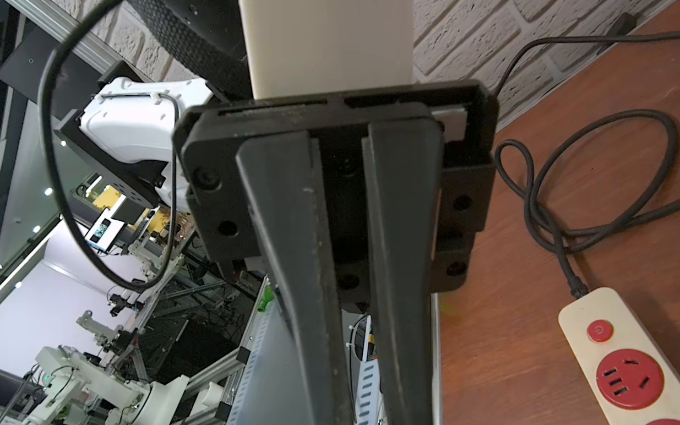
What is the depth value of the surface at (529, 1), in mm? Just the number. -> 498
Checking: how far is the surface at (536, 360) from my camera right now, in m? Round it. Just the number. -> 0.30
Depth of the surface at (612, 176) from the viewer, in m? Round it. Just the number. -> 0.34
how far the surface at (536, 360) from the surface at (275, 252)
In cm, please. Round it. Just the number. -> 30
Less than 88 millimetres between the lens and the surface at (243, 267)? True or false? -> False.
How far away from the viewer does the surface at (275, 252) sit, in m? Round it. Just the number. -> 0.09
